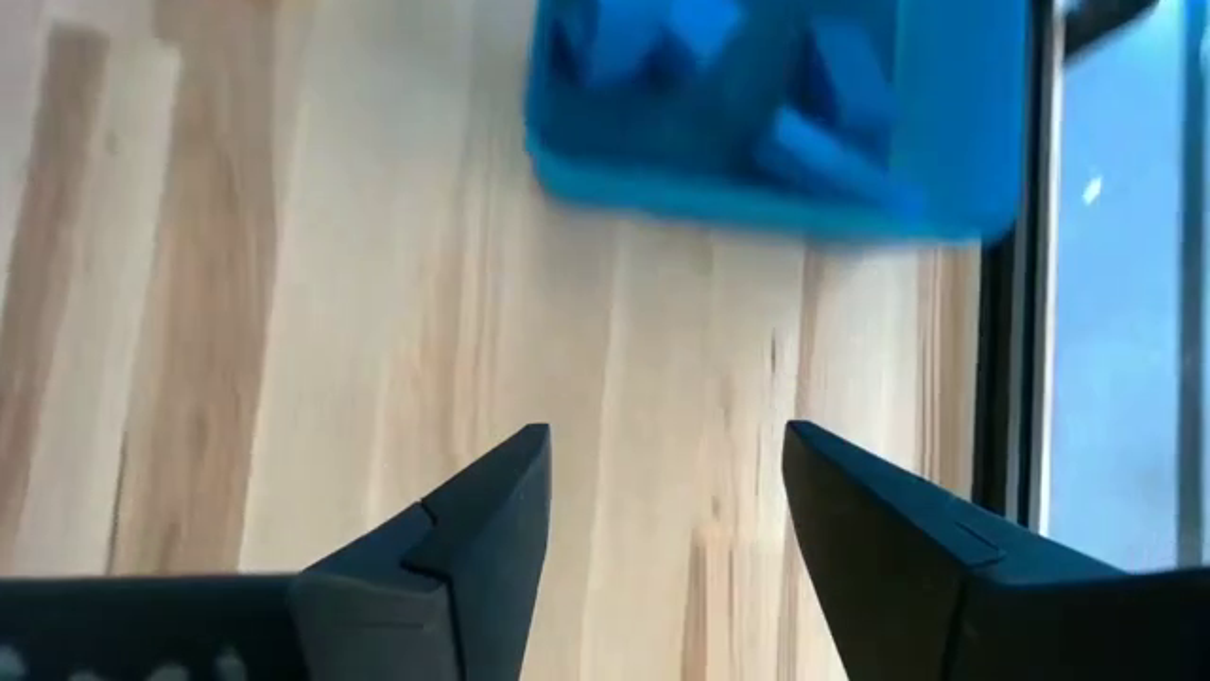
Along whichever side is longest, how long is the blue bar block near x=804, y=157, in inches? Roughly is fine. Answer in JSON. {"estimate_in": 3}
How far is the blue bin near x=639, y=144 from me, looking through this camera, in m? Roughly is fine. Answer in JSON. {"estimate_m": 0.27}
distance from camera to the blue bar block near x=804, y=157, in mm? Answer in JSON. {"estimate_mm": 261}
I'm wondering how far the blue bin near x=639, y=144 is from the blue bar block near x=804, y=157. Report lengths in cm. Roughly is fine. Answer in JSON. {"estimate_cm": 7}
